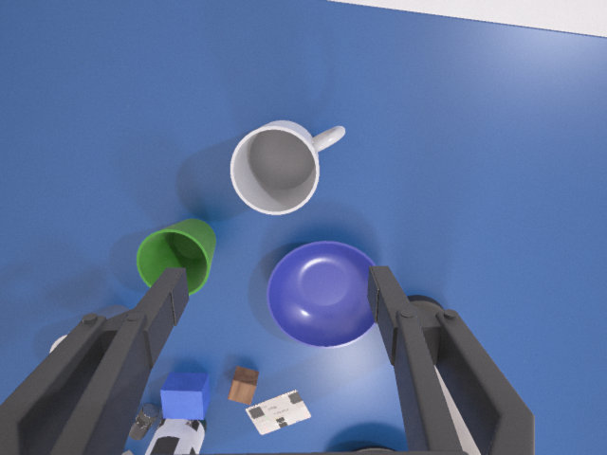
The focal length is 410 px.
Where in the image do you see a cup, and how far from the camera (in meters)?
(178,252), 0.538 meters

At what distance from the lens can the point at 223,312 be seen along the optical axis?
22.41 inches

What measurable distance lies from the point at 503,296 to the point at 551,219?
11.7cm

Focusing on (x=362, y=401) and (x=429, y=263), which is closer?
(x=429, y=263)

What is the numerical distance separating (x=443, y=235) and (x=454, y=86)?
182 millimetres

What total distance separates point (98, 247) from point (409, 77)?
0.450 meters

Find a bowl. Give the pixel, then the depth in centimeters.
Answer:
[321, 295], 55.3 centimeters

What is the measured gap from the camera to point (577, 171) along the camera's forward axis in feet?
1.638

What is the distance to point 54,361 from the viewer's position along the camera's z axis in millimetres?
119

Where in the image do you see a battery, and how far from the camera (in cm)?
[143, 421], 59.7 cm

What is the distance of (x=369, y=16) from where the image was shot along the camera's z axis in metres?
0.454

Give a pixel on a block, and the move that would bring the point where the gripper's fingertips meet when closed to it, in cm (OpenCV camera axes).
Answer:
(185,395), offset (-15.2, 20.8, 38.0)

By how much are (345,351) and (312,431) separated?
15.2 cm

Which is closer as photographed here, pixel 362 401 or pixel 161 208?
pixel 161 208

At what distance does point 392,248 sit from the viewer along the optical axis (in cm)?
53.5

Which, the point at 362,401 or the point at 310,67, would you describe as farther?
the point at 362,401

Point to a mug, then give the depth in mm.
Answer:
(279, 166), 502 mm

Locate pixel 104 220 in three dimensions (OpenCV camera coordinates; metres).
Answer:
(-0.259, -0.009, 0.533)

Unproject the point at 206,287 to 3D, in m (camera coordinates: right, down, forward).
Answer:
(-0.133, 0.082, 0.558)

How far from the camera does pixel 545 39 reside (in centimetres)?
45.7

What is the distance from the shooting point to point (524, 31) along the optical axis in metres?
0.455

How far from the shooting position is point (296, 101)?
0.483 m

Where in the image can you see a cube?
[243, 385]
